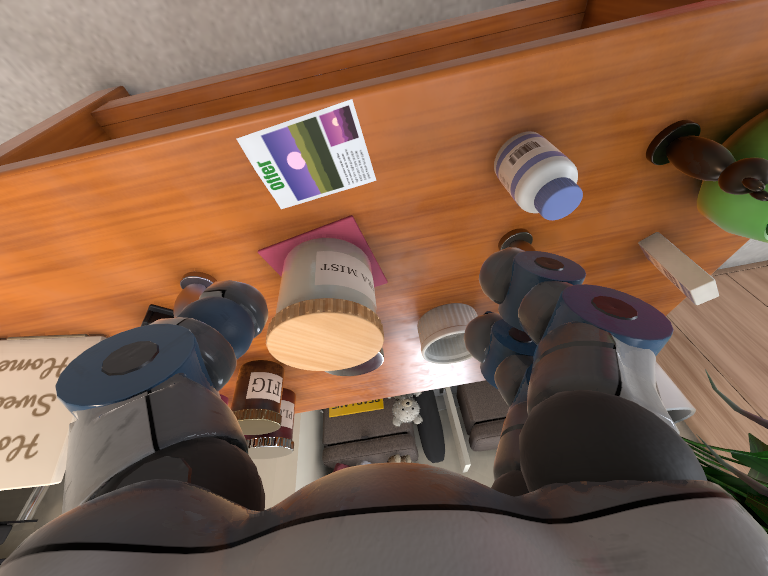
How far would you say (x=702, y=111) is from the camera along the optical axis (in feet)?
0.718

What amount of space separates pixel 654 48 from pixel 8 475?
646 mm

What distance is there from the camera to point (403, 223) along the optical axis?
267mm

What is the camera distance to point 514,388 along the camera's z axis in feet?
0.312

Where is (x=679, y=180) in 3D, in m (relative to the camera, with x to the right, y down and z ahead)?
(0.280, -0.102, 0.266)

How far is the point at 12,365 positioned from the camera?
12.28 inches

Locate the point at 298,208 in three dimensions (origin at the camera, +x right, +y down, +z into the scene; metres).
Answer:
(-0.074, -0.069, 0.242)

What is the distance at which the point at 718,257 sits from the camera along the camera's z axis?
0.367m

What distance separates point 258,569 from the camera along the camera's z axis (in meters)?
0.027

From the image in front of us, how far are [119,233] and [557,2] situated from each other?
24.43 inches

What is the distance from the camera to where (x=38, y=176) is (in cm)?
20.0

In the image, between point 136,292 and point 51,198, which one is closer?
point 51,198

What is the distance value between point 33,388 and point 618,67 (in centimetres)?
60.9

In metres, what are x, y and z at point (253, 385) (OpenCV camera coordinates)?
(-0.187, 0.139, 0.402)

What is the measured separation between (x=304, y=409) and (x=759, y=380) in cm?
142.9

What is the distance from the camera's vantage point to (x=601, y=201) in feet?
0.901

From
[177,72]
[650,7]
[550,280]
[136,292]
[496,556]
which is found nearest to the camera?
[496,556]

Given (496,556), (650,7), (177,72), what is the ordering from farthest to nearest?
(177,72) → (650,7) → (496,556)

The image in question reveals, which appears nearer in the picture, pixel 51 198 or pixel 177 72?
pixel 51 198

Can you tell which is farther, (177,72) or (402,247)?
(177,72)

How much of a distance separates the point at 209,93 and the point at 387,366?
526 millimetres

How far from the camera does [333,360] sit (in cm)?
25.8

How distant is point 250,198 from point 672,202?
1.336ft
